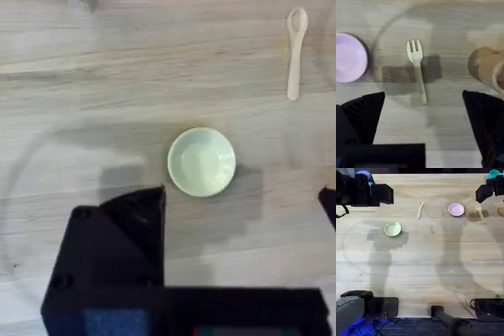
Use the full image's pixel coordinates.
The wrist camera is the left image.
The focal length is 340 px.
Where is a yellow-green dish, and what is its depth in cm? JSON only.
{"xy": [201, 162], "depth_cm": 39.8}
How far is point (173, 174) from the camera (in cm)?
38.8
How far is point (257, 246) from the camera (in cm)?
41.3
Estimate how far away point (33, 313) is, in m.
0.382
